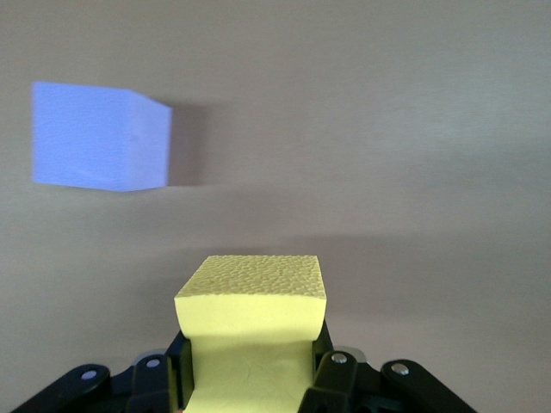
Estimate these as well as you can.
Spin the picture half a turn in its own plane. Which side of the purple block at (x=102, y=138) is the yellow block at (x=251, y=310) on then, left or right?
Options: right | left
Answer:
left
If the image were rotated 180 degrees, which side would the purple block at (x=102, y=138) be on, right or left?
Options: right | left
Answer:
right
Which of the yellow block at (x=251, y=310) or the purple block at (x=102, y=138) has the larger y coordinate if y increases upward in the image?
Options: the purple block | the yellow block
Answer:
the purple block
